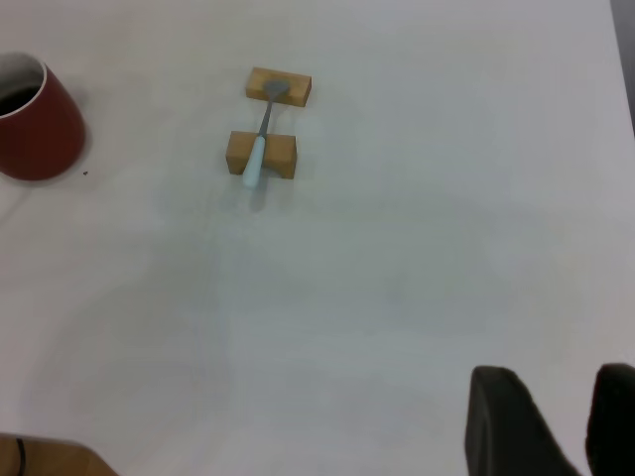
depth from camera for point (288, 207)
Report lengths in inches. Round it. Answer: about 22 inches
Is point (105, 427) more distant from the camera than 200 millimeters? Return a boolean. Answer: true
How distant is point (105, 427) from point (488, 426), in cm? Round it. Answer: about 42 centimeters
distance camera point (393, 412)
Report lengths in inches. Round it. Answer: about 18 inches
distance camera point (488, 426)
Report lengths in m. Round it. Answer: about 0.10 meters
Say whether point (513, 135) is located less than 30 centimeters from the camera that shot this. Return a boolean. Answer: false
